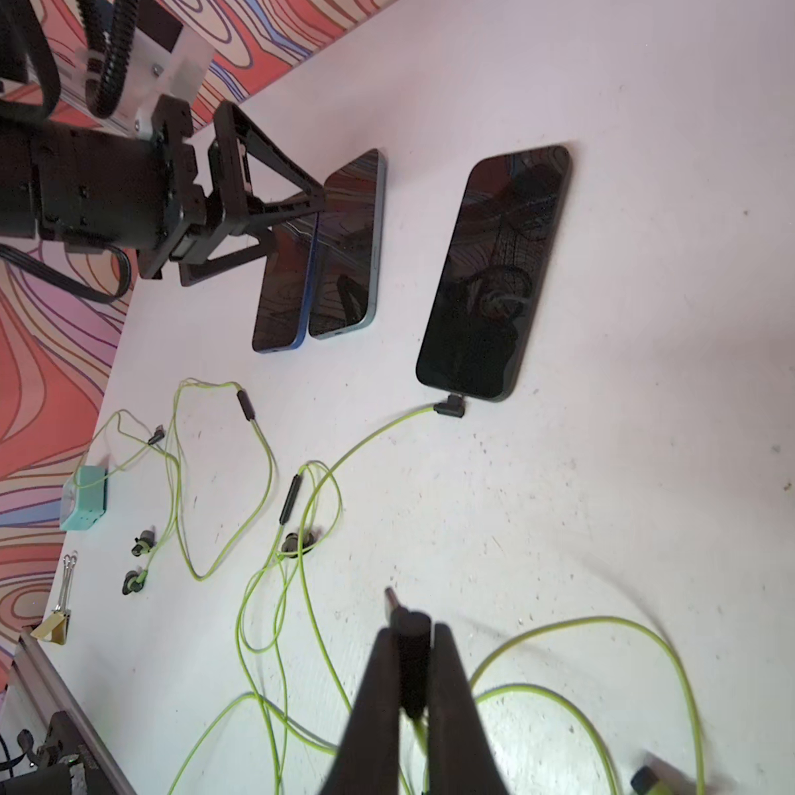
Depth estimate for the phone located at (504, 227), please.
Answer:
283 millimeters
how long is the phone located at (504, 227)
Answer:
153 millimeters
